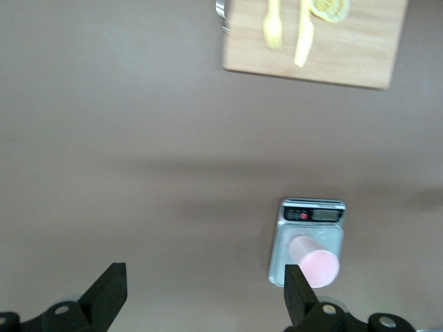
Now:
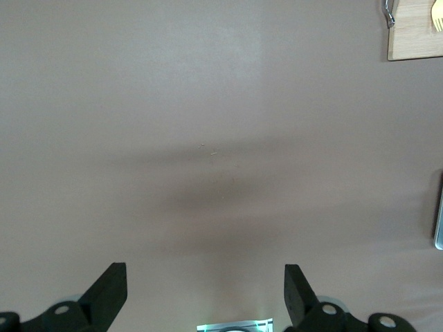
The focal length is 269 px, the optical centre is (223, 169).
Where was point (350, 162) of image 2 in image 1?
[179, 175]
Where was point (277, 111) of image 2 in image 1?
[92, 103]
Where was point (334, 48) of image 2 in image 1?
[161, 44]
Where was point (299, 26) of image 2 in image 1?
[119, 10]
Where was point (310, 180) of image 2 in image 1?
[132, 188]
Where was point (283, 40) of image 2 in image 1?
[100, 22]
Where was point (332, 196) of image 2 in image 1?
[158, 210]
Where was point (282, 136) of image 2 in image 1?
[98, 133]
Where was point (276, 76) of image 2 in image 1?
[91, 62]
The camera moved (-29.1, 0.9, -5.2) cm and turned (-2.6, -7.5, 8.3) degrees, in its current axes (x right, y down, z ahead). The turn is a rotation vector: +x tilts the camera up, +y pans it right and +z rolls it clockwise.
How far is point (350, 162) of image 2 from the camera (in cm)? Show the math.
Same point in image 1: (179, 175)
Lens distortion: small
Without the rotation = (179, 175) rotated by (2.6, 7.5, -8.3) degrees = (215, 166)
Disparity in x = 215 - 350 = -135 px
Pixels from centre = 215 - 223 = -8 px
Depth = (focal length · move right - pixels from centre · move ahead) / disparity = (269 · (-29.1) - (-8) · (-5.2)) / (-135) = (-7827.9 - 41.6) / (-135) = -7869.5 / (-135) = 58.3 cm
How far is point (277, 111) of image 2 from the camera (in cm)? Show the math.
Same point in image 1: (92, 103)
Lens distortion: small
Without the rotation = (92, 103) rotated by (2.6, 7.5, -8.3) degrees = (124, 110)
Disparity in x = 124 - 277 = -153 px
Pixels from centre = 124 - 223 = -99 px
Depth = (focal length · move right - pixels from centre · move ahead) / disparity = (269 · (-29.1) - (-99) · (-5.2)) / (-153) = (-7827.9 - 514.8) / (-153) = -8342.7 / (-153) = 54.5 cm
